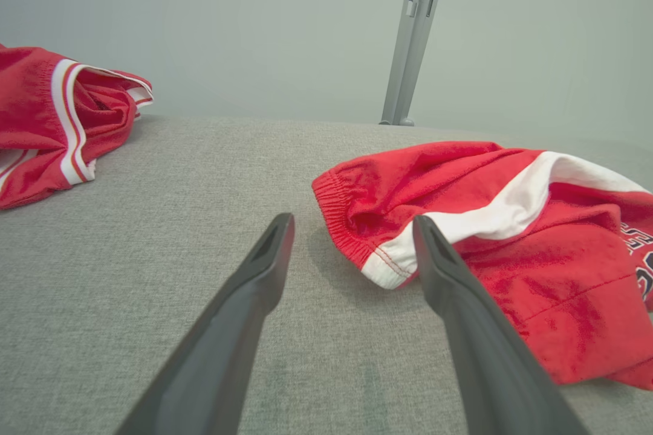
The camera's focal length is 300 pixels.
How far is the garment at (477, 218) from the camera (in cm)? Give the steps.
Physical size ~ 17.9 cm
Edges: (363, 156), (648, 311)
Size in pixels = sqrt((648 - 363)**2 + (311 - 156)**2) = 324 px
Distance from the camera = focal length * physical size / size in pixels = 300 * 17.9 / 324 = 16.6 cm
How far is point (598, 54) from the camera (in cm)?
70.1
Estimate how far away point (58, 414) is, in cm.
12.5
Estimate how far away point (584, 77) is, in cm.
73.5
